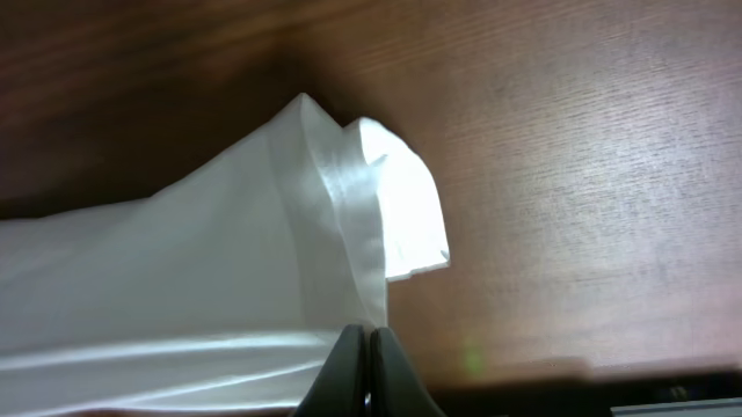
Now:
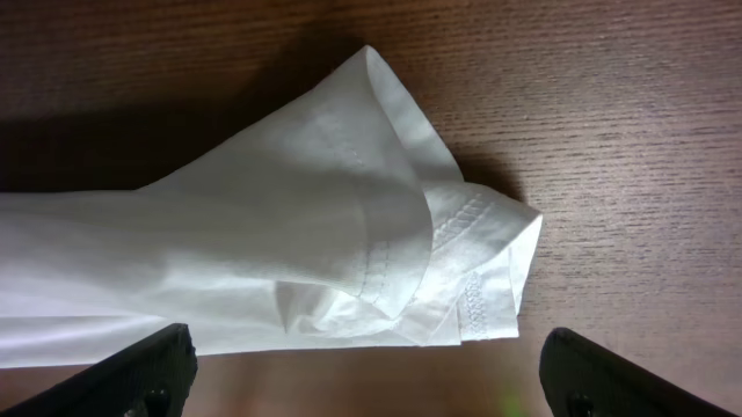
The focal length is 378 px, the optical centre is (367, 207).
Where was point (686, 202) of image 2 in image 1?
[475, 181]
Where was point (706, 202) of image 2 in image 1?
[488, 179]
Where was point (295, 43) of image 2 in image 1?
[207, 133]
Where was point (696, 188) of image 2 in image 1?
[475, 172]
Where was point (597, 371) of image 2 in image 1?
on the gripper
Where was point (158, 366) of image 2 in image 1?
on the gripper
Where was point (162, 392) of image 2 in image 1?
on the gripper
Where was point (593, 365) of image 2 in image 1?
on the gripper
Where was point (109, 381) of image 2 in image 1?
on the gripper
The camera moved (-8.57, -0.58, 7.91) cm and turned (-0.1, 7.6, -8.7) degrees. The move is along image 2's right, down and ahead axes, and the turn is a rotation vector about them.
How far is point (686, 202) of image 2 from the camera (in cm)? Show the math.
In image 1: (475, 181)
Lens distortion: small
With the camera's turn undone = (475, 181) rotated by (0.1, -7.6, 8.7) degrees = (425, 194)
Shift in x = 425 - 686 = -261 px
Pixels from centre = 425 - 367 = 58 px
Depth = (focal length * move right - pixels from centre * move ahead) / shift = (378 * (-8.57) - 58 * 7.91) / (-261) = (-3239.46 - 458.78) / (-261) = -3698.24 / (-261) = 14.2 cm
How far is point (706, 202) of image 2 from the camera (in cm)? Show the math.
In image 1: (488, 179)
Lens distortion: small
With the camera's turn undone = (488, 179) rotated by (0.1, -7.6, 8.7) degrees = (438, 194)
Shift in x = 438 - 706 = -268 px
Pixels from centre = 438 - 367 = 71 px
Depth = (focal length * move right - pixels from centre * move ahead) / shift = (378 * (-8.57) - 71 * 7.91) / (-268) = (-3239.46 - 561.61) / (-268) = -3801.07 / (-268) = 14.2 cm
